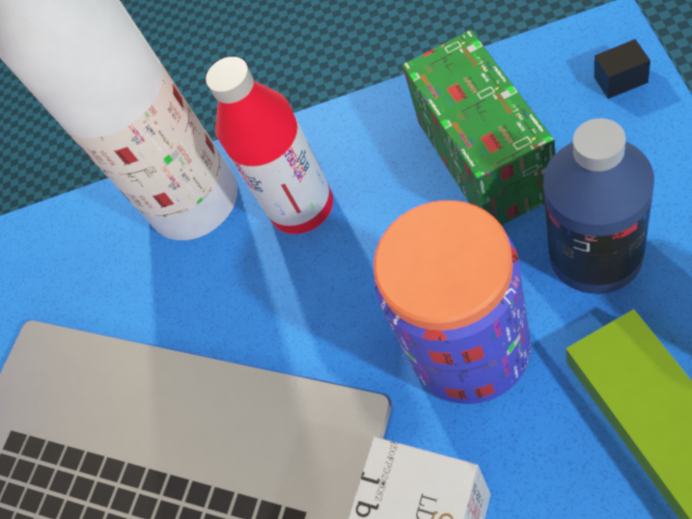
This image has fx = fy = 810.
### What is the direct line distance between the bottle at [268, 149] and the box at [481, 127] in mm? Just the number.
157

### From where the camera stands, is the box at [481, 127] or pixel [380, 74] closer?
box at [481, 127]

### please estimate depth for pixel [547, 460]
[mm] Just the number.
553

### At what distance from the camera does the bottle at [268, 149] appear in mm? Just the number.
588

